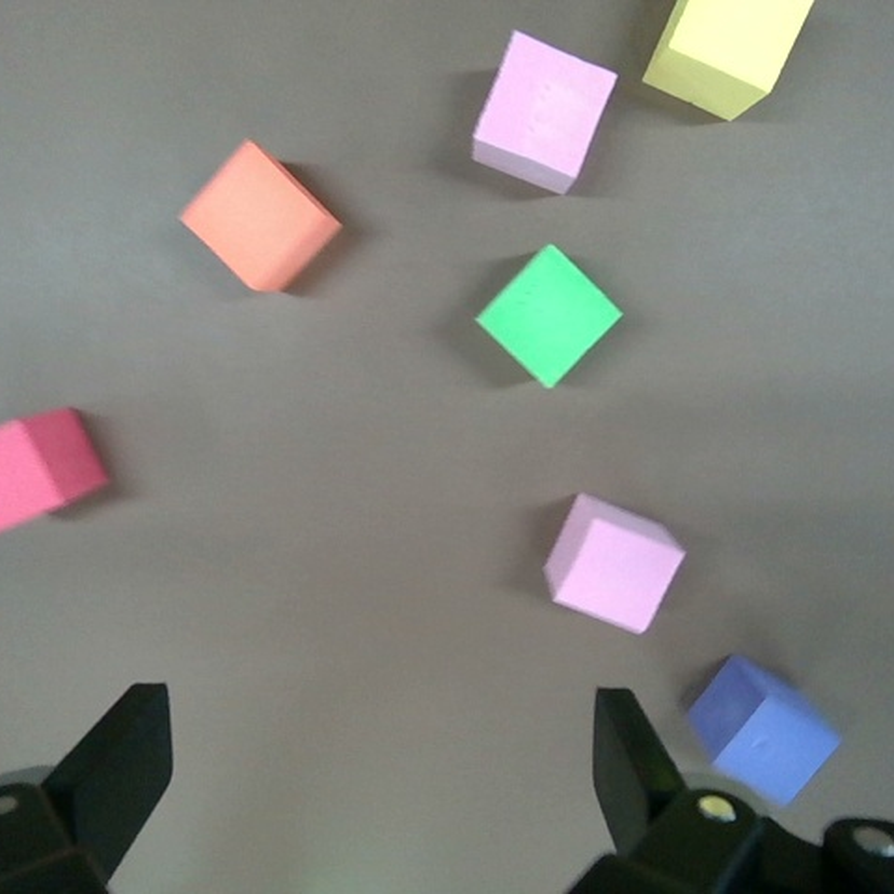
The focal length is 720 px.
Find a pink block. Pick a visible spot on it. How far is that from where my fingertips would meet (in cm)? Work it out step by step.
Where the fingertips would meet: at (381, 728), depth ~ 16.4 cm
Pink block: at (617, 565), depth ~ 45.4 cm
Ahead = object depth - fingertip depth = 45.4 - 16.4 = 29.0 cm
Right of the fingertips ~ 13.0 cm
Down from the fingertips ~ 0.7 cm
Straight-line distance = sqrt(ahead**2 + right**2 + down**2) = sqrt(29.0**2 + 13.0**2 + 0.7**2) = 31.8 cm
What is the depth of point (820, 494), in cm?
50.0
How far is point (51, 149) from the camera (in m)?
0.479
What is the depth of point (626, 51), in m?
0.451
